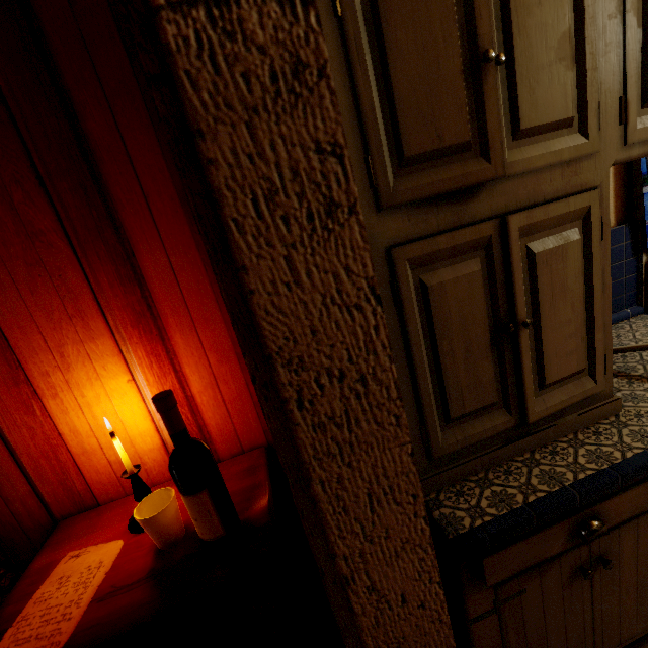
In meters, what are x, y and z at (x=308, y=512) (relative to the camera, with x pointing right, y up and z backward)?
(-0.04, -0.48, -0.82)

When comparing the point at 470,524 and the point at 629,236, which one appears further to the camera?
the point at 629,236

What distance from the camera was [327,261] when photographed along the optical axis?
54 cm

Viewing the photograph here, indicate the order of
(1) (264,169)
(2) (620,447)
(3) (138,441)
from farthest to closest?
(3) (138,441) > (2) (620,447) > (1) (264,169)

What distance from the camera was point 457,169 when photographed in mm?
721

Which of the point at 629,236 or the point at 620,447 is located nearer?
the point at 620,447

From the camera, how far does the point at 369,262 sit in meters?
0.56

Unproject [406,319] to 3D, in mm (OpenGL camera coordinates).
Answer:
(200, 11, -787)

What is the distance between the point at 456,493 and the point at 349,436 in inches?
18.8

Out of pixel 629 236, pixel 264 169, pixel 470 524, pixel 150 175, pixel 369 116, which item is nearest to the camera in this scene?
pixel 264 169

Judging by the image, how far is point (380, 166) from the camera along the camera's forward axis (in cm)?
69

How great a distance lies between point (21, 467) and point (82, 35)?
1.40 m

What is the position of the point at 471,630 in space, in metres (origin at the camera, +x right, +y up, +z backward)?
(0.39, -0.82, -0.87)

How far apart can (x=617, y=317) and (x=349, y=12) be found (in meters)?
1.73

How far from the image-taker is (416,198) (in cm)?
72

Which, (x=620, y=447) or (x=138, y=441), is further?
(x=138, y=441)

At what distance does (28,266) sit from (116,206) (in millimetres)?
332

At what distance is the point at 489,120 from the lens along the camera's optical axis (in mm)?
699

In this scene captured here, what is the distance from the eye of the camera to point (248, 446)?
51.9 inches

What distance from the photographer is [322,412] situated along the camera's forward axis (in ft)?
1.98

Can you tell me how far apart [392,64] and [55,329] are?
1236 mm

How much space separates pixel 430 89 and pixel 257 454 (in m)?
1.26

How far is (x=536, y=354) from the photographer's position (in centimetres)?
90
